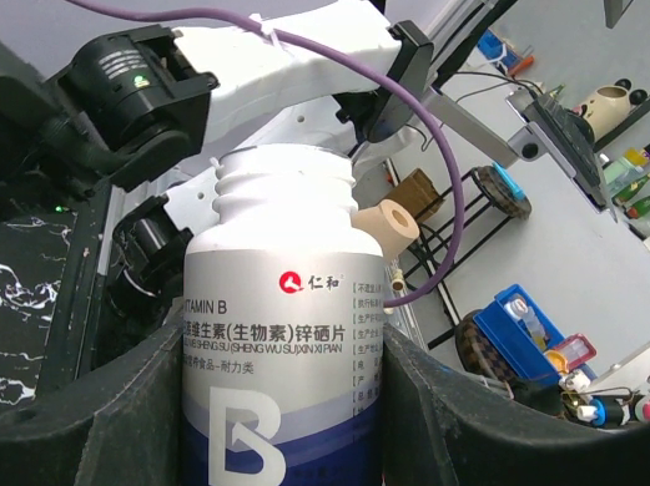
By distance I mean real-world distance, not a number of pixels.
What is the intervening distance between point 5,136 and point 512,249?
2609mm

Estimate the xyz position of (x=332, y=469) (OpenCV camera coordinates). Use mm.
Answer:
(2, 48, 101)

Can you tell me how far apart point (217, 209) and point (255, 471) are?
0.196 ft

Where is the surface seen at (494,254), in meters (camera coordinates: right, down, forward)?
(0.899, 0.066, 2.668)

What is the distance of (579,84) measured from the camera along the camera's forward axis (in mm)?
3003

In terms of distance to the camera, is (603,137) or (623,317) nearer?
(623,317)

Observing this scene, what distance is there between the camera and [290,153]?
0.111 m

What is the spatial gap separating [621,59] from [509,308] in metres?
2.291

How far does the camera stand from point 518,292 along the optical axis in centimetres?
136.5

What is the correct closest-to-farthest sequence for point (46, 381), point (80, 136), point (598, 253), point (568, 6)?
point (80, 136) < point (46, 381) < point (598, 253) < point (568, 6)

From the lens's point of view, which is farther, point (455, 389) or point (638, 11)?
point (638, 11)

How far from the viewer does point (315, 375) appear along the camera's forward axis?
0.101 meters

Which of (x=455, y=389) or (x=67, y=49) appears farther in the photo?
(x=67, y=49)

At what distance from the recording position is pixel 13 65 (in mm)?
234

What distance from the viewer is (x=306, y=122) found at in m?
0.465

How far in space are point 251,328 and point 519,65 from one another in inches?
146.72

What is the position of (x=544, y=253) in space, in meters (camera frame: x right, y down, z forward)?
(1.058, 0.054, 2.433)

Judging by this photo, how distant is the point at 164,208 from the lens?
47.1 centimetres

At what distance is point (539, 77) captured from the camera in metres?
3.242

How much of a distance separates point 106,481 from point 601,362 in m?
2.356

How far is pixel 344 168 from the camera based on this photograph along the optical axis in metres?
0.119

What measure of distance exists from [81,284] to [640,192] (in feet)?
8.967

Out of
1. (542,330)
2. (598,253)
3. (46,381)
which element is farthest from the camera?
(598,253)
